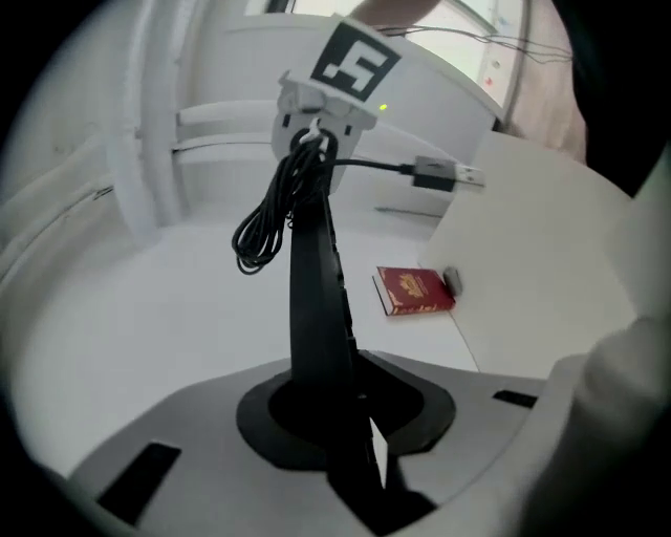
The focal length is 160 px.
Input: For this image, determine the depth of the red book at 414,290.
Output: 0.501 m
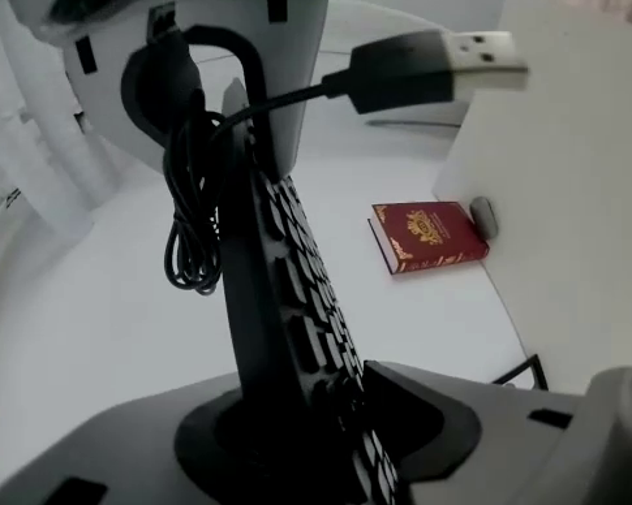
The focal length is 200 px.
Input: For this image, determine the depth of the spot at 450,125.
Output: 0.911 m
